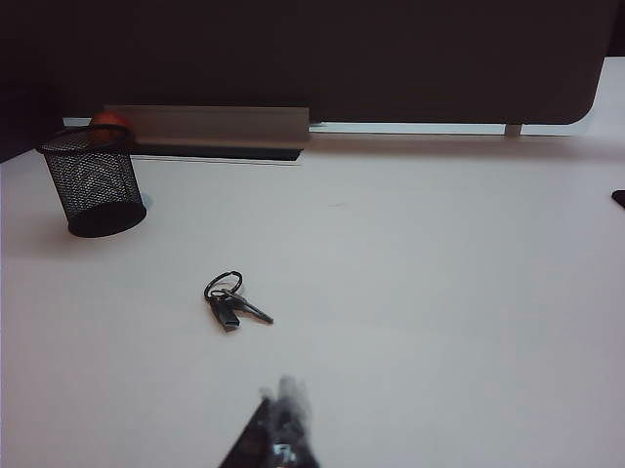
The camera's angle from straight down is 60°.
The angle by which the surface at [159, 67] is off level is 86°.
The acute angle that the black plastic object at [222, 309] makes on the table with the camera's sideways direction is 64°.
